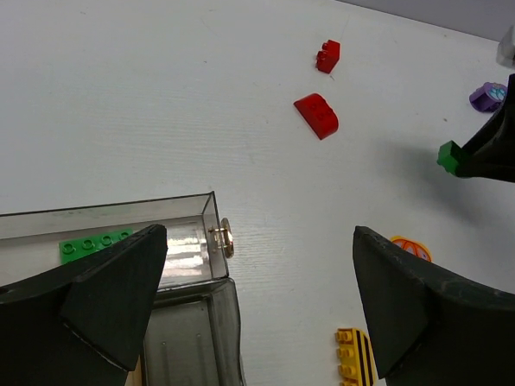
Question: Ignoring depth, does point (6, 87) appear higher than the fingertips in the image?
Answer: yes

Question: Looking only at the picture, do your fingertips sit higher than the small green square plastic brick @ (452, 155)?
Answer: no

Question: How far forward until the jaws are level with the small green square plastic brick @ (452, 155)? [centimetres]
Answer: about 23.9 centimetres

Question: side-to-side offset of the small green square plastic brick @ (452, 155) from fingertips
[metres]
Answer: 0.241 metres right

